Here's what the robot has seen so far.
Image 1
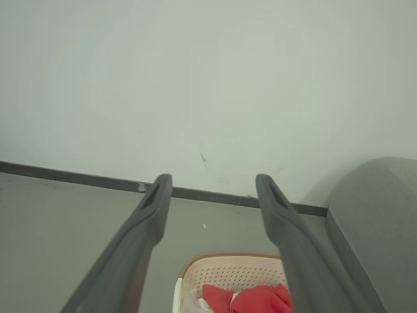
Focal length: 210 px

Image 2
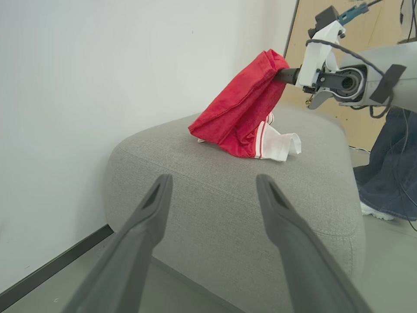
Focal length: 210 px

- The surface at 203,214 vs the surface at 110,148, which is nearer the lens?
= surface at 203,214
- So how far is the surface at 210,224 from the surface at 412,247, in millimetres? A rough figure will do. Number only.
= 773
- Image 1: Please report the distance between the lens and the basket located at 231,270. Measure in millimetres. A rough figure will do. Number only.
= 468
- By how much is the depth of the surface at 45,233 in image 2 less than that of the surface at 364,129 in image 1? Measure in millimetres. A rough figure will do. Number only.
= 113
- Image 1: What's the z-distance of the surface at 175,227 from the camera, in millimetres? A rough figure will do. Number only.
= 643
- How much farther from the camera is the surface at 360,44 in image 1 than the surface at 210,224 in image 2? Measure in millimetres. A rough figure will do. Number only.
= 106
